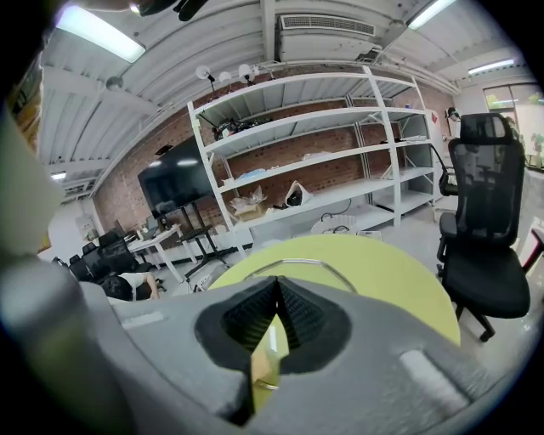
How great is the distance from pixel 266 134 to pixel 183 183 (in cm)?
114.5

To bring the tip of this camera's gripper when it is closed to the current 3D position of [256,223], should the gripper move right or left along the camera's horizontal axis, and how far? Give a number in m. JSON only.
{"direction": "left", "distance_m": 0.177}

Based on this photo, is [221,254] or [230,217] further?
[221,254]

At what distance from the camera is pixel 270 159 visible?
68.66 inches

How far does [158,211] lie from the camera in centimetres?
149.4

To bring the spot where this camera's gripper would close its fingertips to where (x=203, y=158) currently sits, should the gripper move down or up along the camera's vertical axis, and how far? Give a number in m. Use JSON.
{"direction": "up", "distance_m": 0.585}

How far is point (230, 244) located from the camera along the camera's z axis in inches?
83.74

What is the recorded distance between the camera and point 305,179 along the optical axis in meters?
1.831

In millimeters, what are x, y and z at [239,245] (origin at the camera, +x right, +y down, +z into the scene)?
(-391, 357, 1391)

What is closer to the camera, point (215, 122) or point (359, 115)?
point (359, 115)

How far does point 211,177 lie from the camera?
1.172 meters

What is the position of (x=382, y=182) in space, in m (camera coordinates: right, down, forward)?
(1.305, -0.375, 1.271)

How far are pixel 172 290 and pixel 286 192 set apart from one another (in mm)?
2298

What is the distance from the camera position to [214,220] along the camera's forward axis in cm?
200.6

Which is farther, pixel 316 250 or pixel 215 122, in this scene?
pixel 215 122

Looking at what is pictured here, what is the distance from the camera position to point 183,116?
151.1 centimetres

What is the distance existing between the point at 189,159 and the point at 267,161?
3.297 feet

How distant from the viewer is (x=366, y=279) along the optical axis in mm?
233

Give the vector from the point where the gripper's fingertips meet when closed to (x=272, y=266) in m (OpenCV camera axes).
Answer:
(0.001, 0.111, 0.273)

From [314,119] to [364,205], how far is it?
1509mm

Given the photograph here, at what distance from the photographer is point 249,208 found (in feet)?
4.114

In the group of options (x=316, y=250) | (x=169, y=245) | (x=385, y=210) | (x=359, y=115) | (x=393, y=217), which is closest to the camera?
(x=316, y=250)

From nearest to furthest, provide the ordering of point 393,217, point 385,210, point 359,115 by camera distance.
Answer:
point 359,115, point 393,217, point 385,210

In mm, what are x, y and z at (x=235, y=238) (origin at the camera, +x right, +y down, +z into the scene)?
(-427, 274, 1356)

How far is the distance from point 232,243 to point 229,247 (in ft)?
0.373

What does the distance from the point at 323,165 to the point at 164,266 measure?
3.741 metres

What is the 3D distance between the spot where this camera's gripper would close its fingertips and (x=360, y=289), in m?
0.246
